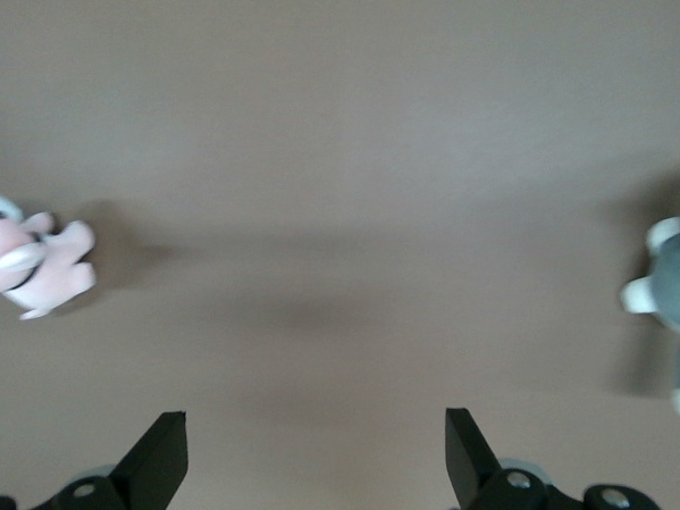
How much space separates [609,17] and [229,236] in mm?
498

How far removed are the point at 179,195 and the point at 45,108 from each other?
21.0 centimetres

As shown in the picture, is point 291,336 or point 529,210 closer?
point 529,210

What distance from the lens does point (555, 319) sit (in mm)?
523

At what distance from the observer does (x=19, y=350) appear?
63.2 centimetres

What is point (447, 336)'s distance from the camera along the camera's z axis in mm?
545

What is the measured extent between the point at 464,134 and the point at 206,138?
0.313 m

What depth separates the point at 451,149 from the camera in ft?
1.671

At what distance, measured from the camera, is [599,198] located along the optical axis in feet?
1.626

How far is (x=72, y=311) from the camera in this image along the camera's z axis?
2.003 ft

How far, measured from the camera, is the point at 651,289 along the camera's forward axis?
0.471m

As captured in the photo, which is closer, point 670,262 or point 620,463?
point 670,262

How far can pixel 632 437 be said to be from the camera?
0.532 m

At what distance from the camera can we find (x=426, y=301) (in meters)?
0.541

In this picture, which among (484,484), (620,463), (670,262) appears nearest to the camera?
(484,484)

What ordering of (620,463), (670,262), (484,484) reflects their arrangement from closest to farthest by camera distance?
1. (484,484)
2. (670,262)
3. (620,463)

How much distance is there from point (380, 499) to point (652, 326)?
0.408 meters

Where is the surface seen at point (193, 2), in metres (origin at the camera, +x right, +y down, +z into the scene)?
(-0.175, -0.301, 0.524)

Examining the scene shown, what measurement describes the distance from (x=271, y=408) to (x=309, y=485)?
12.3cm

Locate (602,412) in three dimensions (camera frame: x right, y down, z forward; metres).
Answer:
(0.324, 0.195, 0.533)

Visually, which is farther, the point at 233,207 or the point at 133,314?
the point at 133,314

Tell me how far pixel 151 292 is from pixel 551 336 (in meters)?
0.515

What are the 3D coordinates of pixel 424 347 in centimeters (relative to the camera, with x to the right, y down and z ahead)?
(10.6, 11.6, 55.1)
